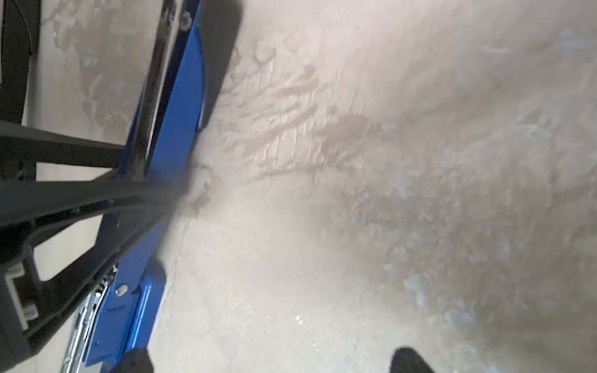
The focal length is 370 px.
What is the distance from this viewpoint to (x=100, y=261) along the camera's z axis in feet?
0.504

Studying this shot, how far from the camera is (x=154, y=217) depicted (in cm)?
17.0

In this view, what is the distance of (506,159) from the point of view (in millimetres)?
113

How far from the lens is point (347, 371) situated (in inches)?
5.47

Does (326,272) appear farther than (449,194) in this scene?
Yes

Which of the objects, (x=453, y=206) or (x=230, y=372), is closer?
(x=453, y=206)

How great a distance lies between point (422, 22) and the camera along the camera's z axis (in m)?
0.127

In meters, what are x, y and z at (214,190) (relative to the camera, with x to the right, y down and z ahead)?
(-0.041, 0.002, 0.179)

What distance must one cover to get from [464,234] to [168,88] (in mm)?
128

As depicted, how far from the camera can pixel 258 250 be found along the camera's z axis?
0.533 feet

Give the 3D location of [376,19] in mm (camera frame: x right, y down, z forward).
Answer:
(28, -57, 135)

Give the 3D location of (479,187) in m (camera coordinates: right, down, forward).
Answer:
(0.054, 0.000, 0.117)

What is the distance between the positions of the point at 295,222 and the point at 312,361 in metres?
0.049

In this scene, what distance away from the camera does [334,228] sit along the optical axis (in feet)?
0.469

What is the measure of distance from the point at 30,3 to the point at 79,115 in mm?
132

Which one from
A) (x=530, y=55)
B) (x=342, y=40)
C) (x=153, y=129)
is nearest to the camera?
(x=530, y=55)

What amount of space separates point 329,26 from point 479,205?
0.270ft

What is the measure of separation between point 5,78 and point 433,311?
13.50 inches

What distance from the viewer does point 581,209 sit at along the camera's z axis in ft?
0.342

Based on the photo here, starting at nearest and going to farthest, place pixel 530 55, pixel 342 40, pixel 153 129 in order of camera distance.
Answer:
1. pixel 530 55
2. pixel 342 40
3. pixel 153 129

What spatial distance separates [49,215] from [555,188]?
15.7 cm

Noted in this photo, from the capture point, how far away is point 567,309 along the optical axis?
0.347ft

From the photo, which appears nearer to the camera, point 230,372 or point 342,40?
point 342,40
